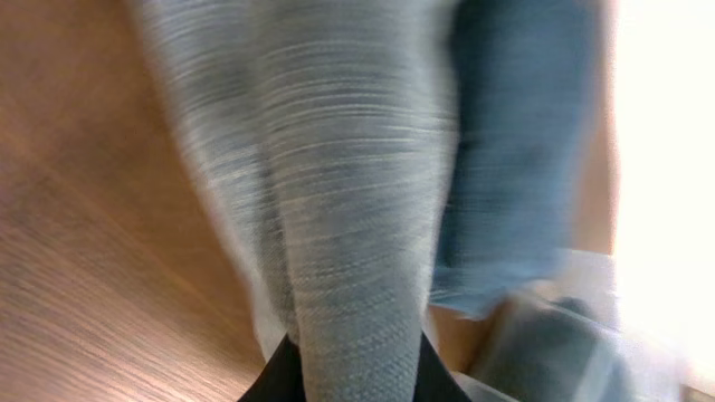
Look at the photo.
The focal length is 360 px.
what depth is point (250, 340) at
19.0 centimeters
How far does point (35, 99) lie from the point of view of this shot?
12.0 centimeters
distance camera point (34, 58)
11.8 centimeters
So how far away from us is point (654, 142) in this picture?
52.7 centimeters
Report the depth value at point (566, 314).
34.5 centimeters
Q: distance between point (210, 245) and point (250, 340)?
5.9 centimeters
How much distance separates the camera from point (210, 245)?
16.7 centimeters
